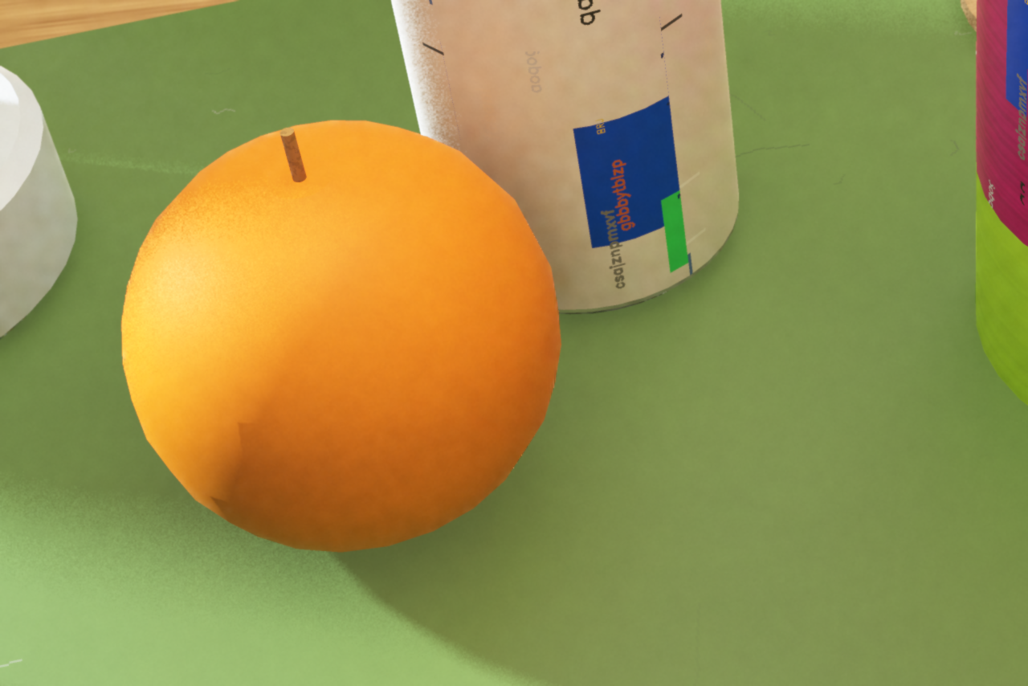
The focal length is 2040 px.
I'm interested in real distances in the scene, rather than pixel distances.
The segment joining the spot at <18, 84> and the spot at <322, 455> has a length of 6.7 in.
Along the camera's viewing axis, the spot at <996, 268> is 15.3 in out.
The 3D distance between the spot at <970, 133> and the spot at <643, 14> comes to 4.3 in.
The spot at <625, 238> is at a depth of 16.5 in.
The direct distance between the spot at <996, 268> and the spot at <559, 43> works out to 3.7 in.
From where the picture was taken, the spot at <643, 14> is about 15.3 in away.
